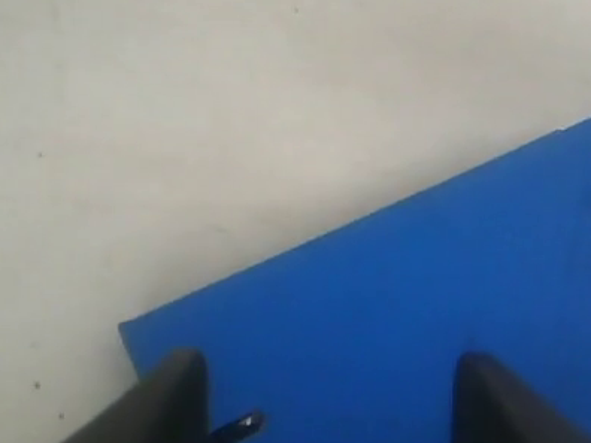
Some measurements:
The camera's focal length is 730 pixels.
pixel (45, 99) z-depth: 7.3 in
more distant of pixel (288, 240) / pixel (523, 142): Pixel (523, 142)
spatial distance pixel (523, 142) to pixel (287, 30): 3.3 in
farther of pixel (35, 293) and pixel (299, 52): Pixel (299, 52)
